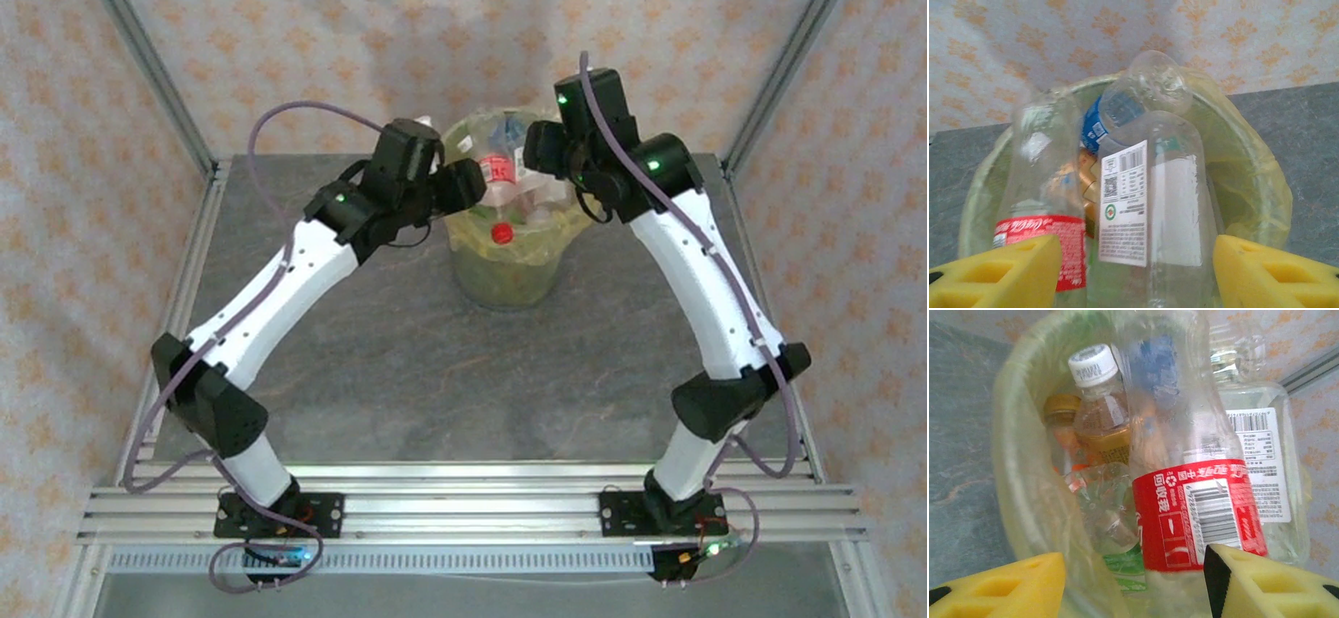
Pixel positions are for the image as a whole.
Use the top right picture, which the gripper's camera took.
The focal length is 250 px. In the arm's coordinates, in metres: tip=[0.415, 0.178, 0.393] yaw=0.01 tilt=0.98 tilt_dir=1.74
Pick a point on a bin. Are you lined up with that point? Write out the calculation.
Bin: pixel (1252, 174)
Where the gripper would land if lowered straight down: (1187, 280)
Gap right in the picture ≈ 0.069 m
Gap up in the picture ≈ 0.063 m
Picture right, in the arm's axes = (cos(yaw), sin(yaw)) = (cos(0.01), sin(0.01)) = (1.000, 0.010)
Picture up, in the arm's axes = (-sin(yaw), cos(yaw)) = (-0.010, 1.000)
Move = gap right · picture right + gap up · picture up = 0.069 · (1.000, 0.010) + 0.063 · (-0.010, 1.000) = (0.068, 0.064) m
Goal = tip + move = (0.415, 0.178) + (0.068, 0.064) = (0.483, 0.242) m
Distance to move = √(0.068² + 0.064²) = 0.093 m
Lined up (within 0.02 m)? 0.093 ≥ 0.02, so no
